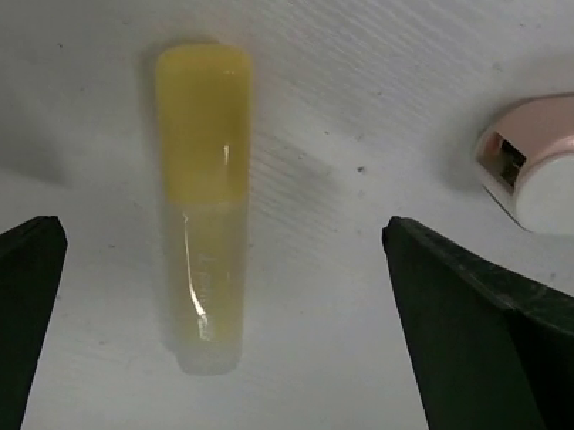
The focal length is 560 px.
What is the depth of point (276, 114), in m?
0.157
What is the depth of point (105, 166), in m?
0.159
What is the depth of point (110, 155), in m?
0.158
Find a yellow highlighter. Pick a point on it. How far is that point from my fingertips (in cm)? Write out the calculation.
Where the fingertips would meet: at (223, 227), depth ≈ 14.9 cm
Yellow highlighter: at (202, 77), depth ≈ 13.4 cm
Ahead = object depth - fingertip depth = 13.4 - 14.9 = -1.5 cm
Right of the fingertips ≈ -0.5 cm
Down from the fingertips ≈ -3.8 cm
Straight-line distance = sqrt(ahead^2 + right^2 + down^2) = sqrt((-1.5)^2 + (-0.5)^2 + (-3.8)^2) = 4.1 cm
